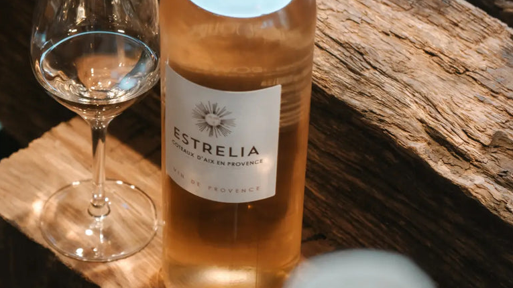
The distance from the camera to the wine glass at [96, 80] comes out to 93.6 centimetres.
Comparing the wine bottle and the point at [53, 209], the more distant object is the point at [53, 209].
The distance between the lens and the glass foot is 100.0 centimetres.
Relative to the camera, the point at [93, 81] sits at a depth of 93.6 centimetres.
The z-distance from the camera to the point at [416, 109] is 90.8 centimetres.
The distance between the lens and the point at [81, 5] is 92.1 centimetres.
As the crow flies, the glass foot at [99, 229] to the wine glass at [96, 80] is 11.0 centimetres.
